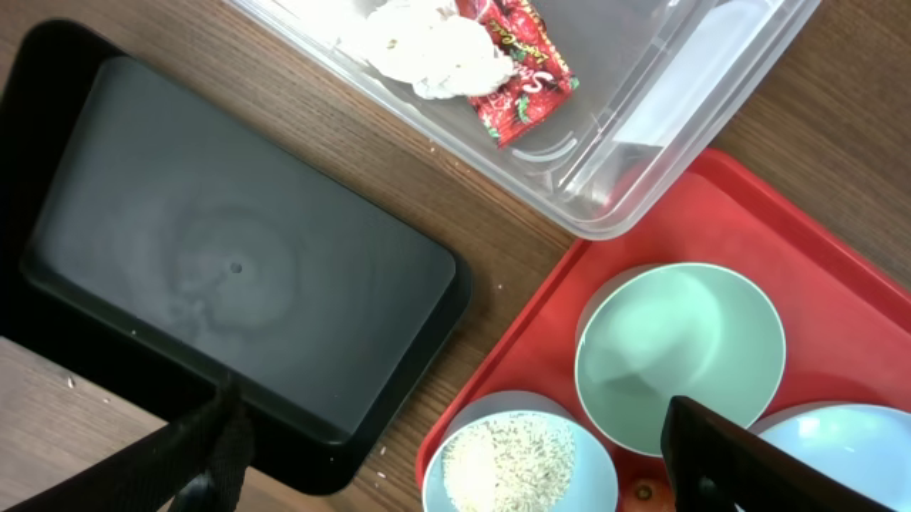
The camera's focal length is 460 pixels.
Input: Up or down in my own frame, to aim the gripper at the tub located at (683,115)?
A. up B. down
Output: A
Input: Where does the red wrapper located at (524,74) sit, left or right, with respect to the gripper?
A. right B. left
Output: A
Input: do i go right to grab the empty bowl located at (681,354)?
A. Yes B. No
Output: A
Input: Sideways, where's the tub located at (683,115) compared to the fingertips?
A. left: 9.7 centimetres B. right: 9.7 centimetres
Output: B
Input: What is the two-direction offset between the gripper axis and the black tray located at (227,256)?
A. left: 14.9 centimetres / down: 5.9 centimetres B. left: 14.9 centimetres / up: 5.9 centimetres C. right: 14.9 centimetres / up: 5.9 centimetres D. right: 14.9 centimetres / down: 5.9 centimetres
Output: A
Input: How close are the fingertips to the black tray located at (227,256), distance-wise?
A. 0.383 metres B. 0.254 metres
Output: B
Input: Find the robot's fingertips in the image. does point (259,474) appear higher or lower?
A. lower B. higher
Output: A
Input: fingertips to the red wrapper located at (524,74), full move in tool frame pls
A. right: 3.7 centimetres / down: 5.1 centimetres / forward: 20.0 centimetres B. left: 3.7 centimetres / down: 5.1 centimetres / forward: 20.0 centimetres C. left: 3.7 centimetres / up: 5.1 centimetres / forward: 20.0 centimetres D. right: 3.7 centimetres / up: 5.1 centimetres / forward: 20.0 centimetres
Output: D
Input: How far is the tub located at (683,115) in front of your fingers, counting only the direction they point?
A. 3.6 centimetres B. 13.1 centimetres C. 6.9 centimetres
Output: B
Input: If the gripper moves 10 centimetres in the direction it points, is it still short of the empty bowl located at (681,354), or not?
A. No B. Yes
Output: B
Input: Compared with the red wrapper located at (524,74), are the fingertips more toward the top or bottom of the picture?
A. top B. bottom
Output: B
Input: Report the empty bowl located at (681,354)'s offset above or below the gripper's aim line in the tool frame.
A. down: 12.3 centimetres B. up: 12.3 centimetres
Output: A
